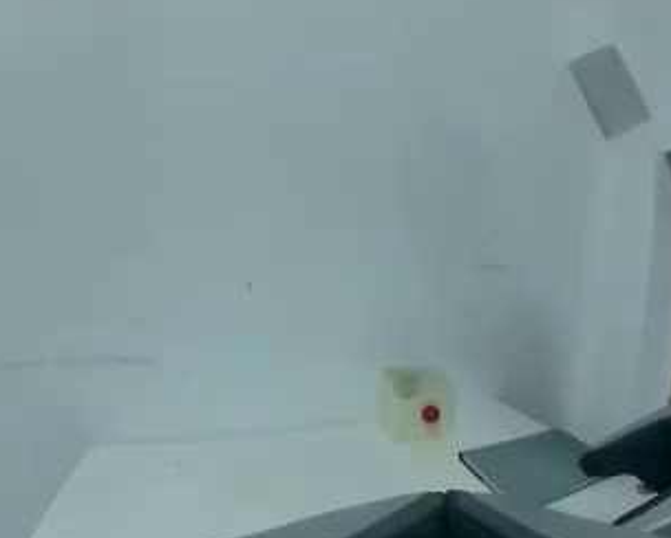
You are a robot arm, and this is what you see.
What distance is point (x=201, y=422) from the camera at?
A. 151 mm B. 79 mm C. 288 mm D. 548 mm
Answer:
D
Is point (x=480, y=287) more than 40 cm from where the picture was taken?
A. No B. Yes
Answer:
B
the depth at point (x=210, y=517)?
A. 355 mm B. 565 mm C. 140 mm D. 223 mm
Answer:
A
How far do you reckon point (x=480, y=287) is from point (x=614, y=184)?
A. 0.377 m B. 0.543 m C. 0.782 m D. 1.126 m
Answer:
B
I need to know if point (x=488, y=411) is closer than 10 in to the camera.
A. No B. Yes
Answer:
A
